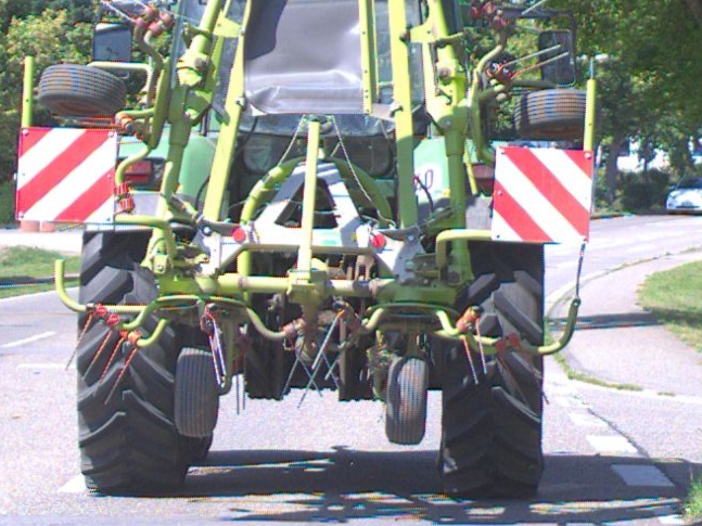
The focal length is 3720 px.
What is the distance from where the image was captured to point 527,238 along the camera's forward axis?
52.0ft

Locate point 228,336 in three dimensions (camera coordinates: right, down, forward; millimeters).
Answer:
(-530, 316, 16091)

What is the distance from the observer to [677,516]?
17785mm

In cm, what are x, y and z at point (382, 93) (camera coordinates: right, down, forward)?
(14, -72, 1582)

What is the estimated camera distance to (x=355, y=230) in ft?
53.9

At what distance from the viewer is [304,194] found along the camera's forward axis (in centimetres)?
1717

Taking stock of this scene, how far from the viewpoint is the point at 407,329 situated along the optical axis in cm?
1634

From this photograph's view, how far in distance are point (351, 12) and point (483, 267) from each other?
1.31 metres

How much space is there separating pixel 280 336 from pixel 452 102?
4.26ft

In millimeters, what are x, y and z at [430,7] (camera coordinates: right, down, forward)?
(357, -1144, 16728)

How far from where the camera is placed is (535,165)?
1580 centimetres

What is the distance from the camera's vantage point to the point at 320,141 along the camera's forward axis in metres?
18.3

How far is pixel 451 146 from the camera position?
59.6 feet

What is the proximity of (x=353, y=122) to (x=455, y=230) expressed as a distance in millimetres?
1812

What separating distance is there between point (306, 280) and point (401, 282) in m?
1.85

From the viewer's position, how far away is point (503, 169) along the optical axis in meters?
17.4
